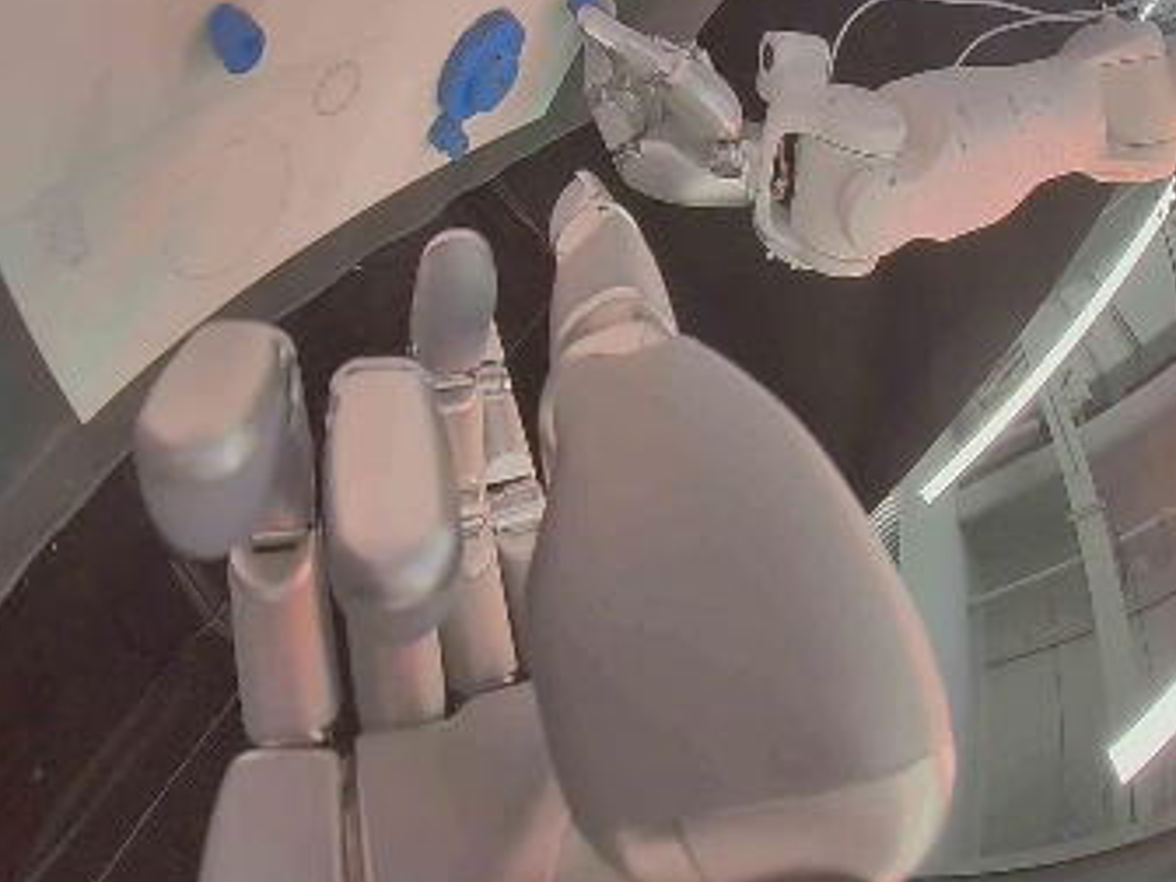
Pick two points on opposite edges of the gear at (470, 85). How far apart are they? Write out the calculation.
Real size ~ 7.8 cm
Edges: (432, 143), (515, 18)
Size in pixels = sqrt((515 - 432)**2 + (143 - 18)**2) = 150 px
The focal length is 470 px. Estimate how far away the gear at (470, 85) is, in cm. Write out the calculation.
Depth = focal length * real size / size in pixels = 470 * 7.8 / 150 = 24.4 cm
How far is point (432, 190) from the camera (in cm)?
32.9
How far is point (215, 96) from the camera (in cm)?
10.6
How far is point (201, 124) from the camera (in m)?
0.117
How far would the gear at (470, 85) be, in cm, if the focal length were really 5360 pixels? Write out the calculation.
Depth = focal length * real size / size in pixels = 5360 * 7.8 / 150 = 278.7 cm
